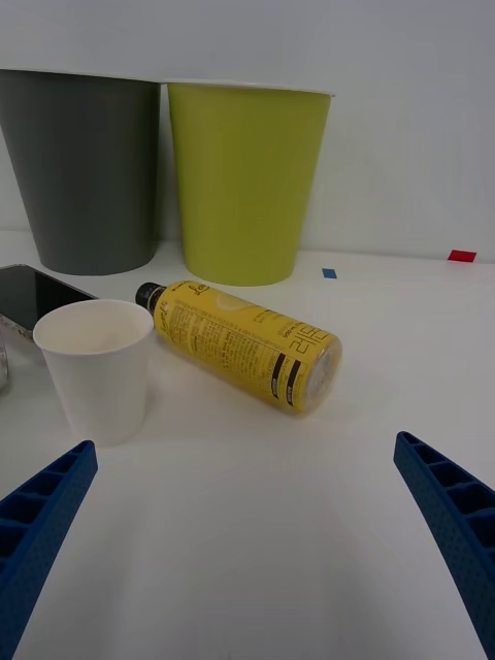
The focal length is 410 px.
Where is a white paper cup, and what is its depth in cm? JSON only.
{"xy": [98, 366], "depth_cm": 23.5}
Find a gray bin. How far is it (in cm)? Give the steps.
Location: (87, 170)
Opposite edges: (77, 274), (80, 75)
Size in the image = √((80 - 77)² + (274 - 75)²) = 199 px
True size ≈ 22.8 cm
Depth = focal length × true size / size in the image = 410 × 22.8 / 199 = 47.0 cm
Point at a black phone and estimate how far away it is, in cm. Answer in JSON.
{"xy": [31, 294], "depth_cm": 39.7}
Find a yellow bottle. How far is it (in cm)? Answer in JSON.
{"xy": [242, 342], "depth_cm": 31.2}
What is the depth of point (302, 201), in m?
0.513
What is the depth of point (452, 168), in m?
0.615
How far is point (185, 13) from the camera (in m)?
0.515
